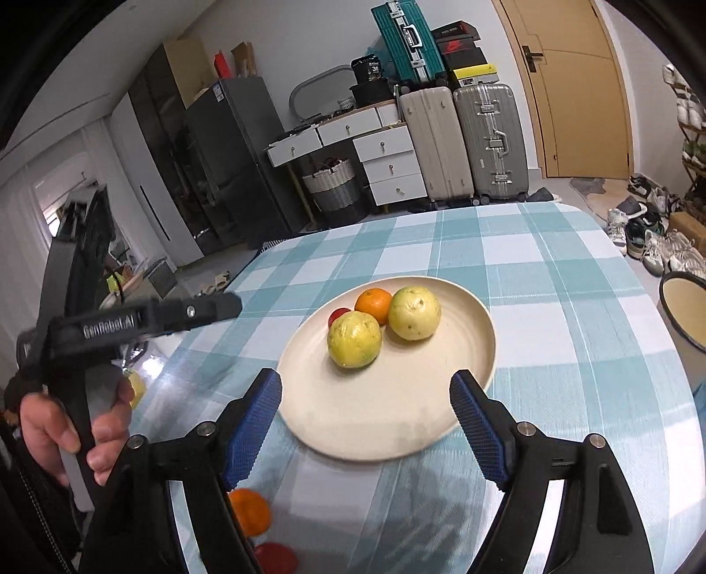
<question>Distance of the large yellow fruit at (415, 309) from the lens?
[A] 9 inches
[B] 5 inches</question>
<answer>A</answer>
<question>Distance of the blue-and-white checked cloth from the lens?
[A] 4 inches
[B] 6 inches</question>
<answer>B</answer>
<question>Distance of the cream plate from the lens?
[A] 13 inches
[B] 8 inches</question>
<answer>B</answer>
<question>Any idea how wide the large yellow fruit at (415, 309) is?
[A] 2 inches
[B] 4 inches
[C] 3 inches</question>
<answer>A</answer>
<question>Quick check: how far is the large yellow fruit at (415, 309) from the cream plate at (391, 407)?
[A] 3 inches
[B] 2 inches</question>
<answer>A</answer>
